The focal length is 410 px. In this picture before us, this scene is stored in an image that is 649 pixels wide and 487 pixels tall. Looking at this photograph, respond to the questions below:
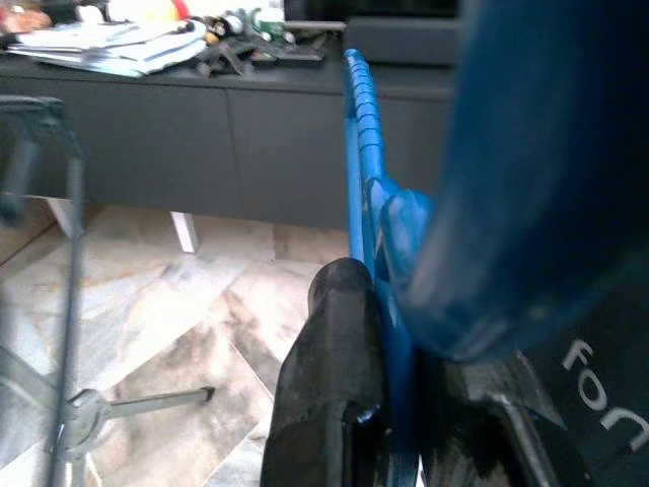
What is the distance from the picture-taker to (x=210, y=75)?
843 mm

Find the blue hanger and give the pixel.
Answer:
[364,152]

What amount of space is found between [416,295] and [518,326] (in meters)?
0.017

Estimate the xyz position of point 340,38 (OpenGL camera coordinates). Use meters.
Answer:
(0.042, 0.490, -0.998)

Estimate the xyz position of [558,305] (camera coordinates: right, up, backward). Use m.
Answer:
(0.035, -0.010, -0.061)

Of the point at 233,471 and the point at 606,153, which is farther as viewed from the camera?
the point at 233,471

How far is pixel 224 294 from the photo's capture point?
1159 mm

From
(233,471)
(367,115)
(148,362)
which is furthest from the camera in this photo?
(148,362)

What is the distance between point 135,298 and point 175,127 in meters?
0.518

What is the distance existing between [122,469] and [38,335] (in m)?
0.467

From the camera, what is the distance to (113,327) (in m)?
1.062

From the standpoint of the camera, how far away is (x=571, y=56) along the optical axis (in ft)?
0.135

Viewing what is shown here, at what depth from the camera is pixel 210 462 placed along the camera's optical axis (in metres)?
0.797

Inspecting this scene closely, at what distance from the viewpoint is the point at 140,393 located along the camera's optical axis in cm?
91.2

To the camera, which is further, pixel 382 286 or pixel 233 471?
pixel 233 471

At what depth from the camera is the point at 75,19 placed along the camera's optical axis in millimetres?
1111

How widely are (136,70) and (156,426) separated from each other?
2.417ft

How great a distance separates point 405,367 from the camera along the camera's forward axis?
0.071 metres
